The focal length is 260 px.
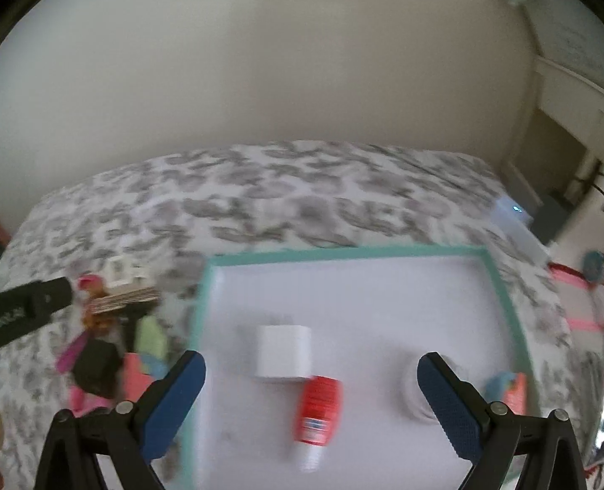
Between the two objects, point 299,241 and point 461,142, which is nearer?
point 299,241

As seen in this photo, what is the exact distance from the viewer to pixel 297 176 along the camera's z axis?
0.373 meters

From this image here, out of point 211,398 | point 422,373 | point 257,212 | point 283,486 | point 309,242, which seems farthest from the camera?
point 257,212

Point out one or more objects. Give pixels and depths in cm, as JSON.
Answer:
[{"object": "white charger", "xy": [283, 351], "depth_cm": 17.8}, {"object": "red tube", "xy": [318, 406], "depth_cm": 15.6}, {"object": "tray", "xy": [502, 292], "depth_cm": 20.2}]

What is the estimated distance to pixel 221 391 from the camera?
18.3 cm

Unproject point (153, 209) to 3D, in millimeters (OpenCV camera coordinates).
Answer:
(-230, -62, 355)

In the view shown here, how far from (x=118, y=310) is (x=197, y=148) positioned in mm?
388

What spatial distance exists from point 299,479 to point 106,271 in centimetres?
29.6

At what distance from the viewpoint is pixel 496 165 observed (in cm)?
45.3

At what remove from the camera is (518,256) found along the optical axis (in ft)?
0.849

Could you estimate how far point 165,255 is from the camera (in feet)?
0.948

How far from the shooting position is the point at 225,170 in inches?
15.89

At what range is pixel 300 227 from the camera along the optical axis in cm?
30.1

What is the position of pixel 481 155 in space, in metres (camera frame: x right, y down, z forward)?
(0.389, -0.213, 0.448)

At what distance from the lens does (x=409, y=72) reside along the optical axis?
0.369 metres

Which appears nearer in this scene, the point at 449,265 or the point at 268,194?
the point at 449,265

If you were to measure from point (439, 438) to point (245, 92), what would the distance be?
567 mm

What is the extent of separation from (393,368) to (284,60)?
487mm
